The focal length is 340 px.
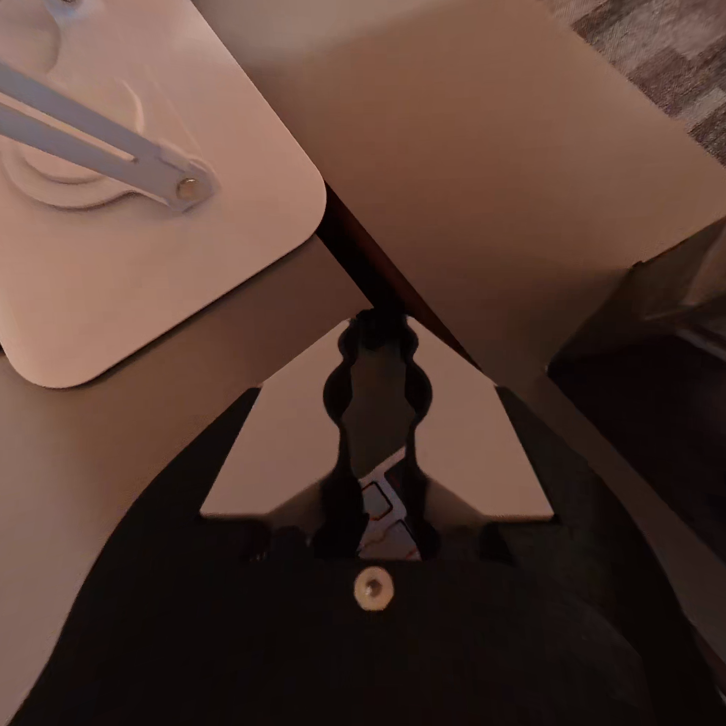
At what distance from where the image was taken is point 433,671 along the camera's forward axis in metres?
0.043

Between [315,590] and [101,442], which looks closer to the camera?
[315,590]

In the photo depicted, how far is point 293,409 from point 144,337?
0.374 feet

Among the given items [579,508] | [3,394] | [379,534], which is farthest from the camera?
[3,394]

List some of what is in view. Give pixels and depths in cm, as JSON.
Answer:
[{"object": "sticker sheet", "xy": [380, 514], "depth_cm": 14.5}]

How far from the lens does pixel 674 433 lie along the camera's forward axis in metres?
0.102

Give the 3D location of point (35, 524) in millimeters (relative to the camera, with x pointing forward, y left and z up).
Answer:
(156, 141, -69)

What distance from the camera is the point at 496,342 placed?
15.2 cm

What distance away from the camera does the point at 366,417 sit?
15.2cm

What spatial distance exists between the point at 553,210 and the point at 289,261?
0.131m

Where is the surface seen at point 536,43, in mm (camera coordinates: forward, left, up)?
(173, -94, 172)

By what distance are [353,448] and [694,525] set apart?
0.450 feet

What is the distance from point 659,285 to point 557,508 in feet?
0.303

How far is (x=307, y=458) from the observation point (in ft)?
0.246

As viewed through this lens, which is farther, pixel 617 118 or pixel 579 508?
pixel 617 118

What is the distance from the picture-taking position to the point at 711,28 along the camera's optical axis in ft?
3.227

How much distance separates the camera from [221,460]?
7.5 cm

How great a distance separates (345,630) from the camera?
0.046 m
